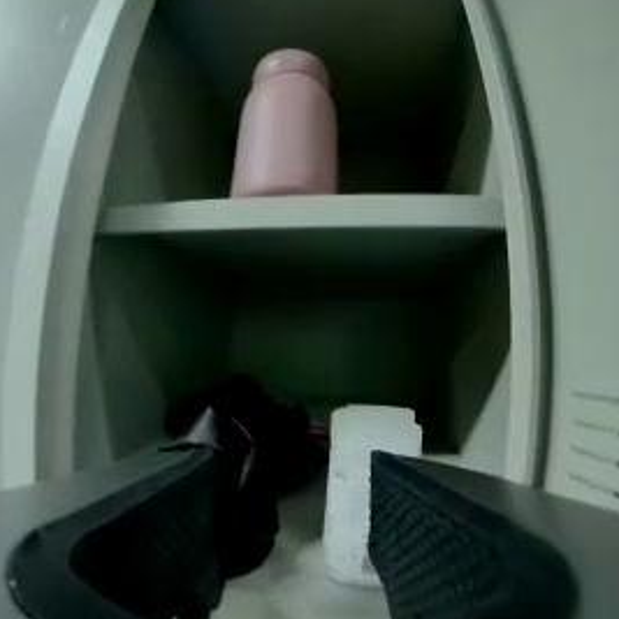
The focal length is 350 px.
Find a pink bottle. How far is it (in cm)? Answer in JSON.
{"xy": [290, 135], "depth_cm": 22.8}
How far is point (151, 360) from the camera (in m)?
0.33
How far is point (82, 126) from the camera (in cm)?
20.0
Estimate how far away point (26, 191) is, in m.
0.20
